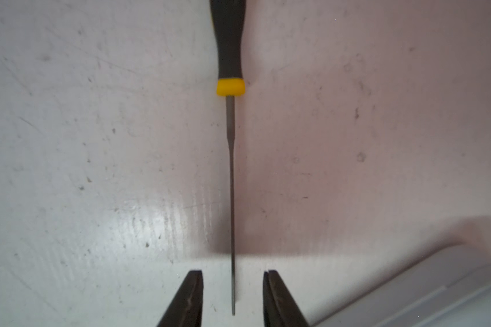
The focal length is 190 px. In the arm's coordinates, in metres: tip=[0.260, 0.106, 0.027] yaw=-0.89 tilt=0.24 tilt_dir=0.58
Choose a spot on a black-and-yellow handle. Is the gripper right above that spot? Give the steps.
Black-and-yellow handle: pixel (227, 29)
Spot straight below the gripper: (238, 255)
Error right in the image: about -0.005 m
Error up in the image: about 0.105 m
Image right, in the arm's axes = (cos(yaw), sin(yaw)) = (cos(-0.89), sin(-0.89)) = (0.629, -0.777)
Image up, in the arm's axes = (-sin(yaw), cos(yaw)) = (0.777, 0.629)
Move = error right * image right + error up * image up = -0.005 * (0.629, -0.777) + 0.105 * (0.777, 0.629) = (0.078, 0.070) m
Target = tip + move = (0.260, 0.106) + (0.078, 0.070) = (0.338, 0.176) m
Length of the move = sqrt(0.078^2 + 0.070^2) = 0.105 m
Lined up (within 0.02 m)? 0.105 >= 0.02, so no
